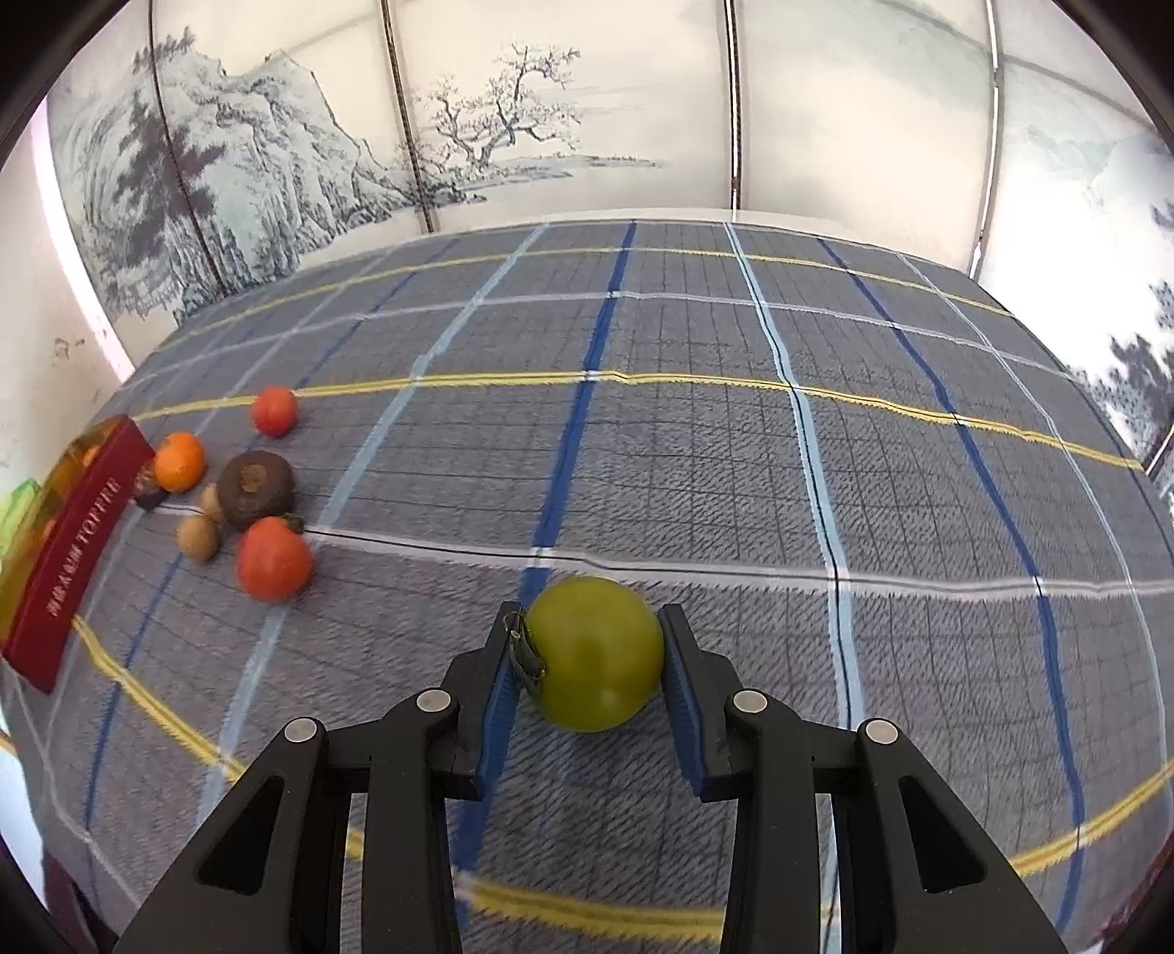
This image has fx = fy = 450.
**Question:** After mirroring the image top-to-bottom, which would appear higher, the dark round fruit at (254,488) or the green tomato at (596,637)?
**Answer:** the green tomato

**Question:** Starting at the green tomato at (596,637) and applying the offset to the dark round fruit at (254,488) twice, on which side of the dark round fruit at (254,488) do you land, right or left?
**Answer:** left

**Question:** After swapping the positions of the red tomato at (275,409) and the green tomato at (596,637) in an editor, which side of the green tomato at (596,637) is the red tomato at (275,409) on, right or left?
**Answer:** right

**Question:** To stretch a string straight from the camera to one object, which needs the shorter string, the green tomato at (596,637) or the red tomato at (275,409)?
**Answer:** the green tomato

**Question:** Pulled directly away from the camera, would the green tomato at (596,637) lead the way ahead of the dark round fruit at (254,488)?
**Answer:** no

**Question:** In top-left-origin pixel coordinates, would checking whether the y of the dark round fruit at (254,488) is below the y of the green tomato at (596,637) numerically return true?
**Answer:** yes

